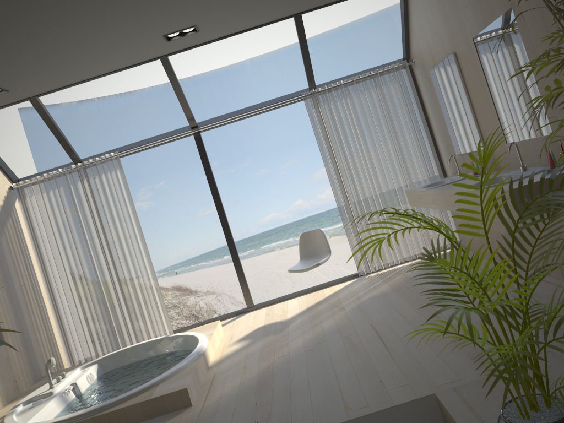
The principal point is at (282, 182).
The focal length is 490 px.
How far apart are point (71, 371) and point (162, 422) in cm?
185

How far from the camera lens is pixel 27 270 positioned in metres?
5.09

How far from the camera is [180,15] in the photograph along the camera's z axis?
3942 mm

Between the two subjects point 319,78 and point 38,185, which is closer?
point 38,185

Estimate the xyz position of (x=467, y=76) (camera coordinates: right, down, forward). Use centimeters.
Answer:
(156, -89, 408)

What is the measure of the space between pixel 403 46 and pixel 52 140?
38.2 feet

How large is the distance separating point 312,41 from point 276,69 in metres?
1.44

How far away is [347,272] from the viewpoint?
15.5m

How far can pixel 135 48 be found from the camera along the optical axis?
4.33 meters

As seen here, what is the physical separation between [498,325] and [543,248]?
852 millimetres

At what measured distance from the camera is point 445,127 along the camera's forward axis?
4.94 m

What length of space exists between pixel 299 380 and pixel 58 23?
2.92m

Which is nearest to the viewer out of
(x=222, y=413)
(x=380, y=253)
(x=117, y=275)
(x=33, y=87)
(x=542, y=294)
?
(x=380, y=253)

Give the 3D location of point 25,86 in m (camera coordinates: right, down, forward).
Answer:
(-2.32, -0.87, 4.42)

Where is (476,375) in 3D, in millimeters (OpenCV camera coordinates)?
(957, 955, 2404)

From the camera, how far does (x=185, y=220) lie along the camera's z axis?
15.2 m

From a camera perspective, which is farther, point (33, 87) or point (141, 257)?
point (141, 257)

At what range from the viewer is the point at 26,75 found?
4174 millimetres

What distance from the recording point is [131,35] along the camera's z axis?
13.2ft

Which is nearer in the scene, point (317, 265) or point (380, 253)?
point (380, 253)

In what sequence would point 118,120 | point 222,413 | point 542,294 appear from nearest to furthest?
point 222,413 < point 542,294 < point 118,120

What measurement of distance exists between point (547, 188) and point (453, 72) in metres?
1.83

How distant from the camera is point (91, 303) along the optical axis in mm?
5264
